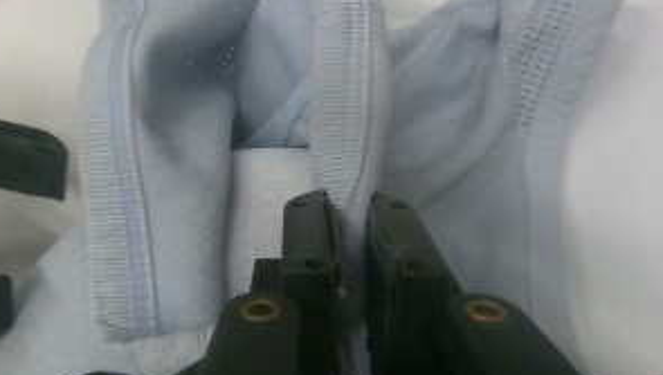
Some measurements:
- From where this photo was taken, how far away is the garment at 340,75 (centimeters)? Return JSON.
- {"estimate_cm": 12}
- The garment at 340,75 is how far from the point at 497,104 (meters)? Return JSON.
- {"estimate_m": 0.10}
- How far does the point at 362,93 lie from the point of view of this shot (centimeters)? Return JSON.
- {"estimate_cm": 12}
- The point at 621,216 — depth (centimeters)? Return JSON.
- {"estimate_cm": 18}
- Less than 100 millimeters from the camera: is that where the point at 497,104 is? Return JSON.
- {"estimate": false}
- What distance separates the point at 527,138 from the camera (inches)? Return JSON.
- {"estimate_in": 8}
